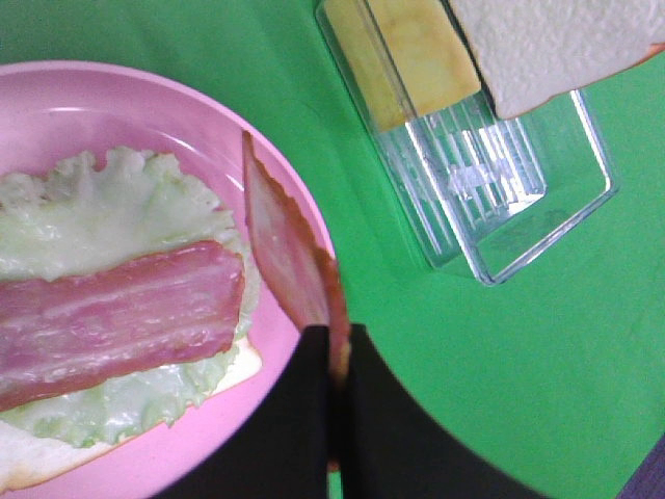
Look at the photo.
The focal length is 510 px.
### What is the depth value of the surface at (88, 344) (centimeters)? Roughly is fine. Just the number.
20

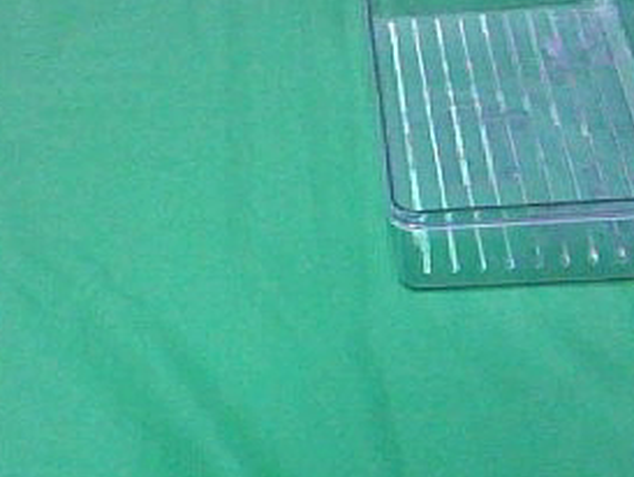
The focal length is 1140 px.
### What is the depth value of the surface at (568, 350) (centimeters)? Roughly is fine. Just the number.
44

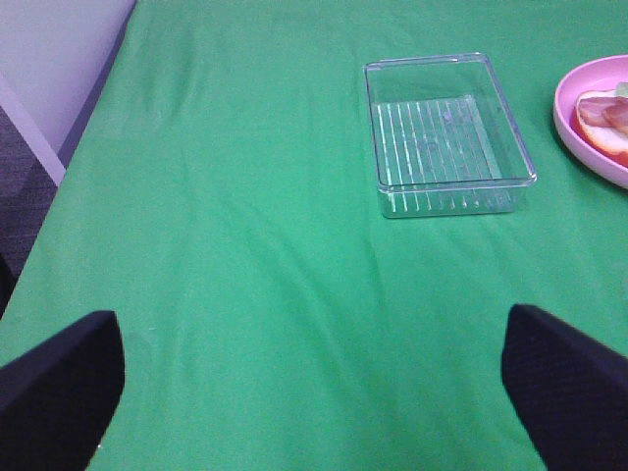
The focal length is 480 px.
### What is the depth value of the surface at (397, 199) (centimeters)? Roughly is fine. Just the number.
46

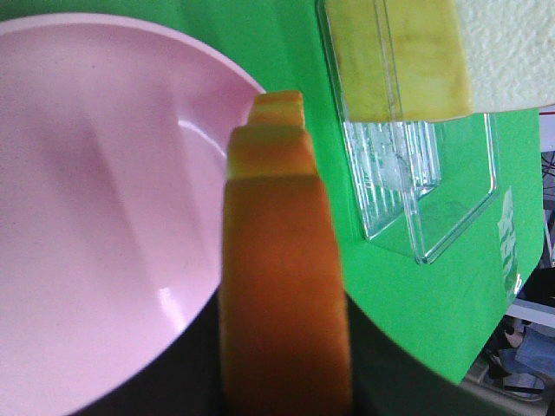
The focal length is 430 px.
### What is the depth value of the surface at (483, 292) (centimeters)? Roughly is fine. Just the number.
49

